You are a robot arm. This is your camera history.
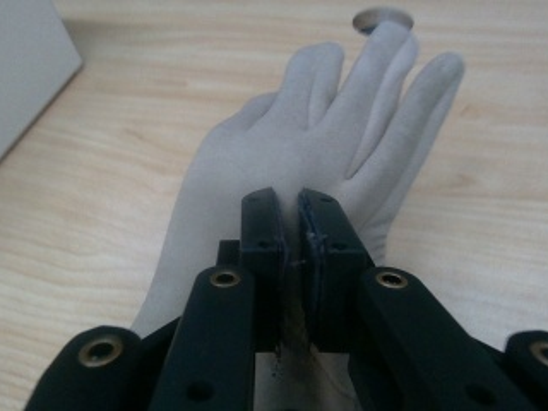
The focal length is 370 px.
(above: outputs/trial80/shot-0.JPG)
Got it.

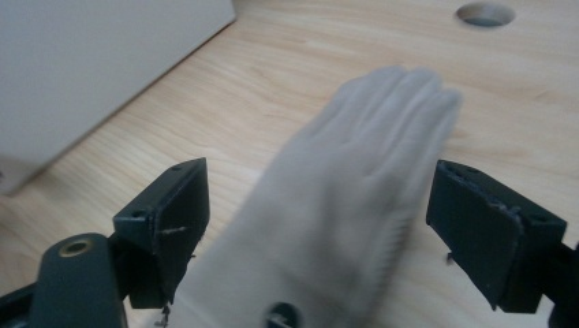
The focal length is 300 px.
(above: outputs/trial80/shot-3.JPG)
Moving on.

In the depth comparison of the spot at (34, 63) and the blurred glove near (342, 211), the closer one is the blurred glove near (342, 211).
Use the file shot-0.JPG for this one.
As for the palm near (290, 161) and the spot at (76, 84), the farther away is the spot at (76, 84).
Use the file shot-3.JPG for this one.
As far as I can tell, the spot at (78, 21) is 21.8 cm from the camera.
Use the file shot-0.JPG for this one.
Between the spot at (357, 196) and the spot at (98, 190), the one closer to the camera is the spot at (357, 196).
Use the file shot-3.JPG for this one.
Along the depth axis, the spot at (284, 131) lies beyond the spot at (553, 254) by 16.3 cm.
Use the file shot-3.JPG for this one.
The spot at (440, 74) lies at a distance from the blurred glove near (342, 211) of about 15.7 cm.
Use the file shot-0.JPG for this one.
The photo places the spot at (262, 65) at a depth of 29.6 cm.
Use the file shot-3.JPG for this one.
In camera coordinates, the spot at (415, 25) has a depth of 29.2 cm.
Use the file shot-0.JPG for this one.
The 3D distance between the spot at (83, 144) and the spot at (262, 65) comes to 14.9 cm.
